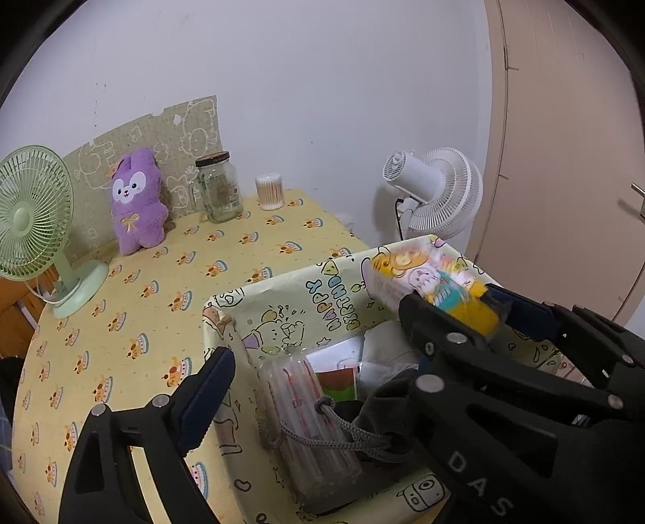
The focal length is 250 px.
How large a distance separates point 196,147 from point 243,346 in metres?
0.516

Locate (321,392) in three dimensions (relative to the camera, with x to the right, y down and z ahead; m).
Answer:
(-0.002, 0.069, 0.146)

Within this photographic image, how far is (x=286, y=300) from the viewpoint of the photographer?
0.555 ft

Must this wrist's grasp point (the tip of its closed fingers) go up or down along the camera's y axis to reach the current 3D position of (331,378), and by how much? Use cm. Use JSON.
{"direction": "down", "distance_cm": 3.3}

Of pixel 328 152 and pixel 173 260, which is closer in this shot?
pixel 173 260

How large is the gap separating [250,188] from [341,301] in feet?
1.656

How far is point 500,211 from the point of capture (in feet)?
2.873

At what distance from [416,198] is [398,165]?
0.109m

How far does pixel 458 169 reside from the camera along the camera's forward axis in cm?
54.7

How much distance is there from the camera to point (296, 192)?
0.583 metres

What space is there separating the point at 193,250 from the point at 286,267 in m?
0.196

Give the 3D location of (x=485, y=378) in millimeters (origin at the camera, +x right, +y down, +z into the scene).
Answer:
(45, 27, 56)

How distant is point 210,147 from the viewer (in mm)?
472

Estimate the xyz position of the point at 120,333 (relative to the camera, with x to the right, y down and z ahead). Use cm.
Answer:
(-28.3, 7.0, 25.0)

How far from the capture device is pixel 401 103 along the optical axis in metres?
0.594

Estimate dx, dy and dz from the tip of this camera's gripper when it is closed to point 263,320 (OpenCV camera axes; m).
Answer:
(-0.044, -0.008, 0.041)

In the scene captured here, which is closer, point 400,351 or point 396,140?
point 400,351

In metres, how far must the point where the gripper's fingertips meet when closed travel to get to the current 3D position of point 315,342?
0.075

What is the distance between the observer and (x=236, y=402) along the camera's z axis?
11.1cm

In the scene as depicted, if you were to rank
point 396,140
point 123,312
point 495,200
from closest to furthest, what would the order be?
1. point 123,312
2. point 396,140
3. point 495,200

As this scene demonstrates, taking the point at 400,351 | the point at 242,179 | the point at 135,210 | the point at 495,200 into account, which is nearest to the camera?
the point at 400,351

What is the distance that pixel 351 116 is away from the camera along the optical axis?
1.868 ft

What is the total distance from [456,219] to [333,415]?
592 mm

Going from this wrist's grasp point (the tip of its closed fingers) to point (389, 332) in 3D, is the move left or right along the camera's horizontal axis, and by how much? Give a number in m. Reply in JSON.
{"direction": "right", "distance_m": 0.051}

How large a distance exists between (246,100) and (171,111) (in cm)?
17.8

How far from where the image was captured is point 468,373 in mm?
61

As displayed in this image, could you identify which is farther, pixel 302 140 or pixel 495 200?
pixel 495 200
